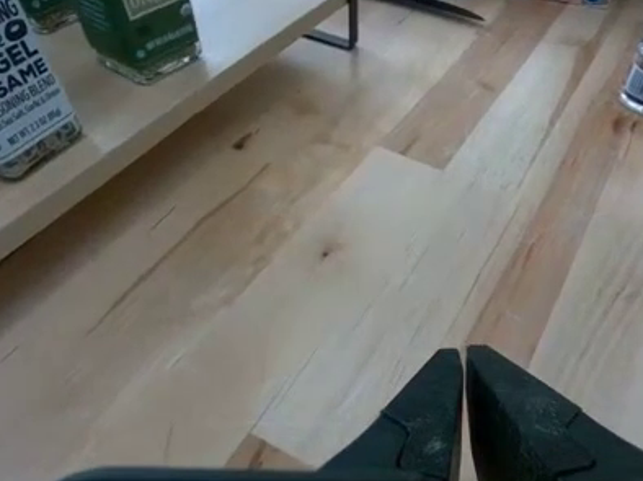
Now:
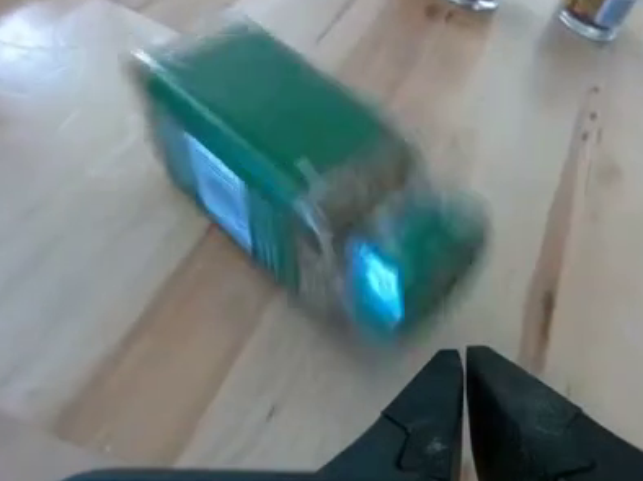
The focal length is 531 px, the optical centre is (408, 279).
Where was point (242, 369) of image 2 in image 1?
hidden
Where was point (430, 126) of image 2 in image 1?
[626, 229]
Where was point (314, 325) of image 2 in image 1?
hidden
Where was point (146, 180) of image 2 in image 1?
[430, 284]
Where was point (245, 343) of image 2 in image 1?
hidden
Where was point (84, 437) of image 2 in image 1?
hidden
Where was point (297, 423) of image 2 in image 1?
hidden
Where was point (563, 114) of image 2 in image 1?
out of view
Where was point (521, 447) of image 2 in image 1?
on the gripper
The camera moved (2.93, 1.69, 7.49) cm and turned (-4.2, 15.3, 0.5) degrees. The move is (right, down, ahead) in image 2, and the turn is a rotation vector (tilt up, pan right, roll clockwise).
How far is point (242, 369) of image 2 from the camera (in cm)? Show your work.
Match in image 1: hidden, so can't triangulate
Depth ≈ 14.5 cm
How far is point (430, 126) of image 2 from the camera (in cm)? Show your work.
Match in image 1: (626, 229)
Lens distortion: small
Without the rotation = (626, 229) rotated by (4.2, -15.3, -0.5) degrees = (474, 193)
Disparity in y = 193 - 126 = 67 px
Pixels from centre = 193 - 279 = -86 px
Depth = (focal length * move down - pixels from centre * move ahead) / disparity = (531 * 1.69 - (-86) * 7.49) / 67 = (897.39 - (-644.14)) / 67 = 1541.53 / 67 = 23.0 cm
